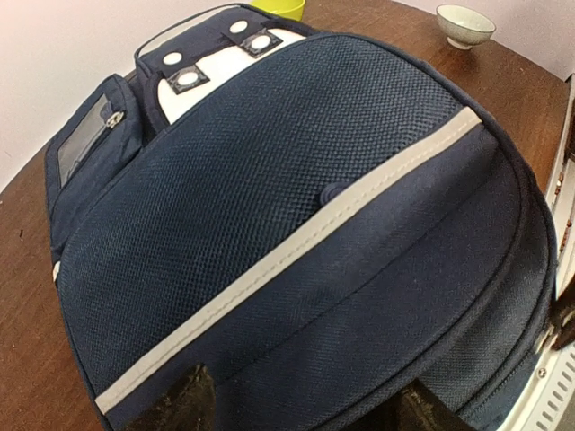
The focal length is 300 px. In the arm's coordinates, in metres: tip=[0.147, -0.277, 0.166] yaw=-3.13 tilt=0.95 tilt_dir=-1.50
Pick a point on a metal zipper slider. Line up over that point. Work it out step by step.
Metal zipper slider: at (117, 117)
Spot straight below the gripper: (298, 381)
Offset right in the image ~ -0.121 m
Offset up in the image ~ 0.145 m
Image right, in the arm's axes = (cos(yaw), sin(yaw)) = (cos(-3.13), sin(-3.13)) = (-1.000, -0.012)
Image up, in the arm's axes = (-sin(yaw), cos(yaw)) = (0.012, -1.000)
Move = offset right * image right + offset up * image up = -0.121 * (-1.000, -0.012) + 0.145 * (0.012, -1.000) = (0.123, -0.144) m
New position = tip + move = (0.147, -0.277) + (0.123, -0.144) = (0.270, -0.421) m
Distance to move = sqrt(0.123**2 + (-0.144)**2) = 0.189 m
Lined up already (within 0.02 m)? 0.189 >= 0.02, so no
